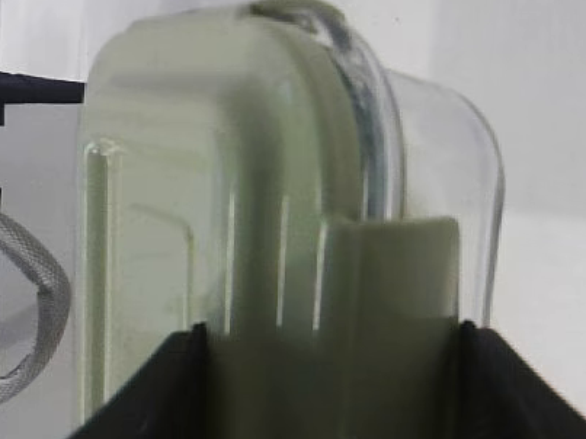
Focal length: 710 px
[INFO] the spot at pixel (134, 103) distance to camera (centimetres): 13.0
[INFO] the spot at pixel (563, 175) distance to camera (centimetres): 26.1
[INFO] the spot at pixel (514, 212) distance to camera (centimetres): 27.7
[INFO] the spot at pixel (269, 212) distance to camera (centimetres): 9.9
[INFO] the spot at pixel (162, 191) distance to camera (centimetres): 12.3
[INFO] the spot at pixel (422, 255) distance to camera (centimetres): 9.8
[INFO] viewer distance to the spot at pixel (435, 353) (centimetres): 10.2
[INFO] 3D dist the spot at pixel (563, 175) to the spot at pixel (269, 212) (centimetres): 19.2
